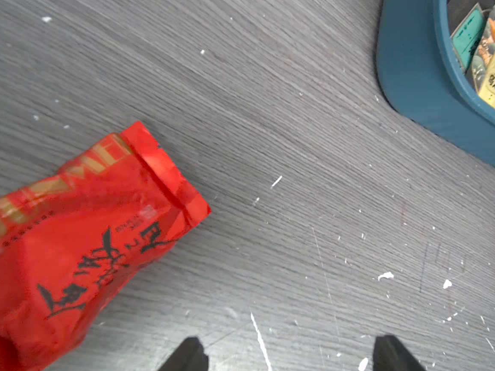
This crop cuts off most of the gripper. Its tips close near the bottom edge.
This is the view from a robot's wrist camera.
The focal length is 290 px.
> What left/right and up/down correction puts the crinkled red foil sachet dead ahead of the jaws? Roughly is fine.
Left by 8 centimetres, up by 2 centimetres.
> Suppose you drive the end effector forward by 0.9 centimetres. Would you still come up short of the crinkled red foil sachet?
Yes.
